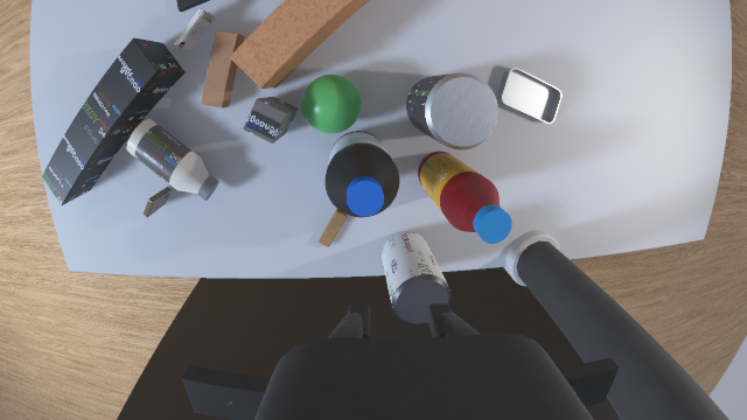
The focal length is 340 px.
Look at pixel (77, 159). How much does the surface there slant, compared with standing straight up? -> 90 deg
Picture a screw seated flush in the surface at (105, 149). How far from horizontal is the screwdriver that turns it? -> 0 deg
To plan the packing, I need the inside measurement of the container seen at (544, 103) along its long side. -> 8.4 cm
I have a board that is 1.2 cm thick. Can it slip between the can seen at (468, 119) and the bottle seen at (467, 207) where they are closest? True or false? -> true
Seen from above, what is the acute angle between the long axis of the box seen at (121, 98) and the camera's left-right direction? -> 37 deg
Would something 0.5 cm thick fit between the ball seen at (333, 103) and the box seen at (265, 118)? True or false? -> true
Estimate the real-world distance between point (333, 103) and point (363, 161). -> 8.3 cm
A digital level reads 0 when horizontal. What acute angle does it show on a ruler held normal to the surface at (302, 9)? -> 90 deg
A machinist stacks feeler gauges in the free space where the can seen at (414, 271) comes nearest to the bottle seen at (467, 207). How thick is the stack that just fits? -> 5.9 cm
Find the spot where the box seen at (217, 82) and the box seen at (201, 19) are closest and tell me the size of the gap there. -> 2.3 cm
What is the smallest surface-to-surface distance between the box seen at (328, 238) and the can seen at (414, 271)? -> 6.4 cm
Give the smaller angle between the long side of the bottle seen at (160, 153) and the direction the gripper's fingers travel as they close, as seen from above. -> 38 deg
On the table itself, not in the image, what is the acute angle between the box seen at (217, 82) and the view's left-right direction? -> 75 deg
